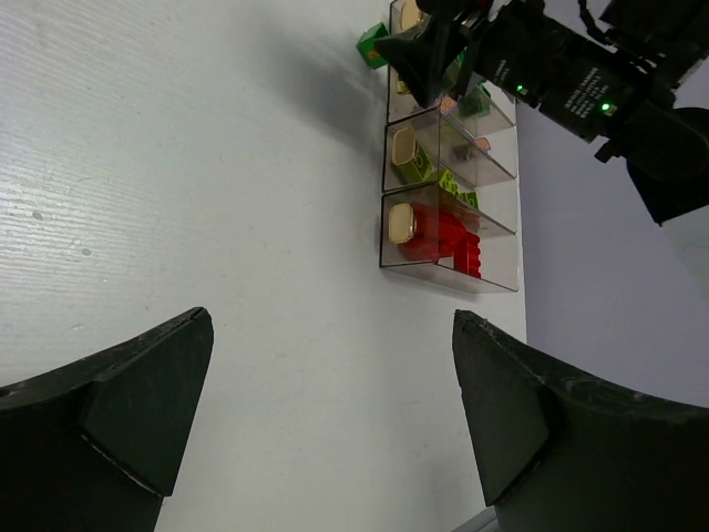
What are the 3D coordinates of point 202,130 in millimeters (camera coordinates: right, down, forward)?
(-101, -98, 305)

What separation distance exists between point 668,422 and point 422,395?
18.01 inches

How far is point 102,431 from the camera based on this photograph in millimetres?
84

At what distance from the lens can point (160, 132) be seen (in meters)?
0.281

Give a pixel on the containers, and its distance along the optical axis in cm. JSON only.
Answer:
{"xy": [443, 274], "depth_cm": 47.1}

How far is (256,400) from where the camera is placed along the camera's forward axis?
32.0cm

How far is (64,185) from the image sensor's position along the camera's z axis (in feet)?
0.777

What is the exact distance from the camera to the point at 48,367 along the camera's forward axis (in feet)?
0.736

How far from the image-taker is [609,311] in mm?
715

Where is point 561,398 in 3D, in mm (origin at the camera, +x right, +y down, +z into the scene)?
(37, 22, 75)

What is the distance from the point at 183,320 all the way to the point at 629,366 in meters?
0.765

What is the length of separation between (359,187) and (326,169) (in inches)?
1.91

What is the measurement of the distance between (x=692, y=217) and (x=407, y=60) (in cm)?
24.4

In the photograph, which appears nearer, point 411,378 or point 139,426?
point 139,426

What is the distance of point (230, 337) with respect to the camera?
1.011 ft

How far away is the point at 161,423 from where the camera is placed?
11.0 cm

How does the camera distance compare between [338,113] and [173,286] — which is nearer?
[173,286]

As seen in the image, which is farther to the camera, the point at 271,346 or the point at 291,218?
the point at 291,218
